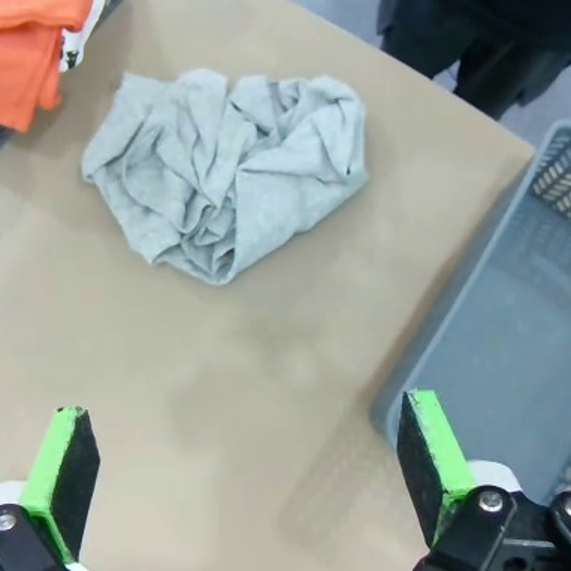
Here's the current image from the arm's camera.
If a crop mistakenly cut the part of the basket at pixel 556,349 out of the photo, which half was kept, left or right?
left

Which half of the frame is the better place to drop a tool that must not touch the part of the basket at pixel 556,349, right or left?
left

